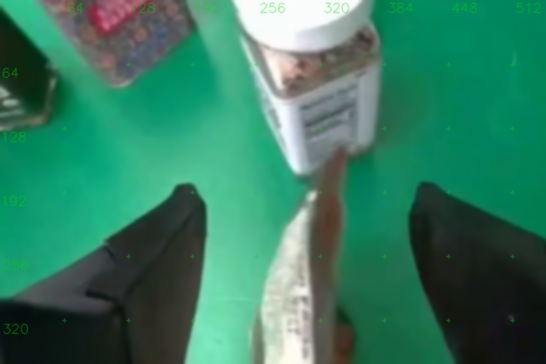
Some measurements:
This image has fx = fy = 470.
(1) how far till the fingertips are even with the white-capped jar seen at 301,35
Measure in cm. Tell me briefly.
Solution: The white-capped jar seen at 301,35 is 4.8 cm ahead.
